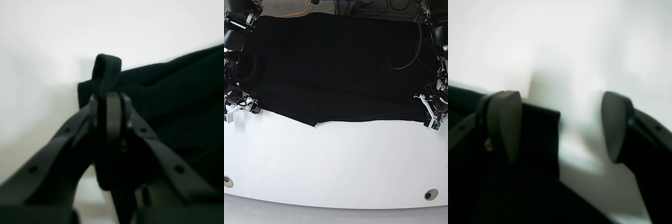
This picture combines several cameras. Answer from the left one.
**Compute the depth of point column 74, row 45 in camera coordinates. Measure in m. Use a full sentence.**
Seen from the camera, point column 74, row 45 lies at a depth of 0.156 m.

**So which is further, point column 135, row 66 or the t-shirt at column 217, row 93? Use a full sentence.**
From the camera's viewpoint, the farther of point column 135, row 66 and the t-shirt at column 217, row 93 is point column 135, row 66.

**What's the range from the camera to point column 188, row 24 (m)? Use a full sentence.**
The distance from the camera to point column 188, row 24 is 0.132 m.

**the depth at point column 195, row 51 (m)? Use a full sentence.**
Point column 195, row 51 sits 0.129 m from the camera.

**Quick one: depth of point column 179, row 32 (m)? Use a full sentence.**
The distance from the camera to point column 179, row 32 is 0.132 m.

**Where along the depth axis is point column 193, row 54, counting from the camera (m)? Use a full sentence.**
Point column 193, row 54 has a depth from the camera of 0.129 m.

